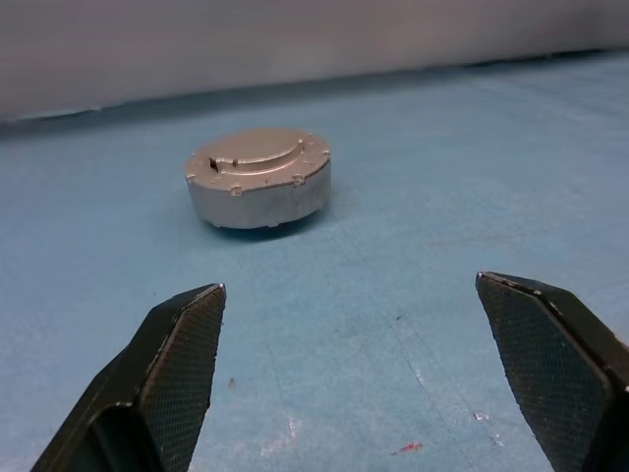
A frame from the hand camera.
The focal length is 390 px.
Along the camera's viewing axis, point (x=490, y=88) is 51 cm out.
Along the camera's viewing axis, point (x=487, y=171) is 32 cm out.
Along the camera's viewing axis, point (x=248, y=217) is 24 cm out.
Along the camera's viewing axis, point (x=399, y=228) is 25 cm out.
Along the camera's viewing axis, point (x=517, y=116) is 43 cm out.
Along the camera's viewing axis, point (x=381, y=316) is 19 cm out.
